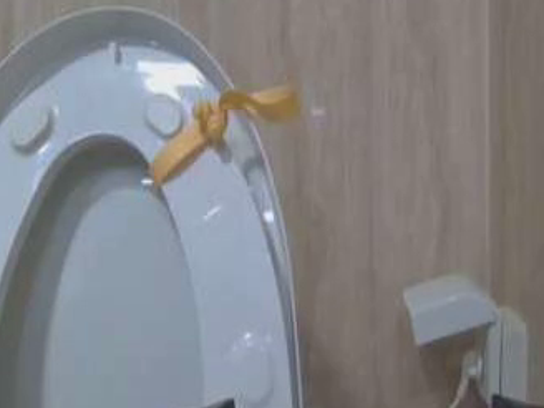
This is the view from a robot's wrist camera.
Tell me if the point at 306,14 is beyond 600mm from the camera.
Yes
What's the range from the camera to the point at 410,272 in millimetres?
Approximately 792mm
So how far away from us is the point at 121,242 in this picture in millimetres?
Approximately 572mm
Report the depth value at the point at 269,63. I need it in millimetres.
Approximately 810mm
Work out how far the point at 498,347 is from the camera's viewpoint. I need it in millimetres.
Approximately 626mm
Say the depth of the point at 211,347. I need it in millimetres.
Approximately 491mm
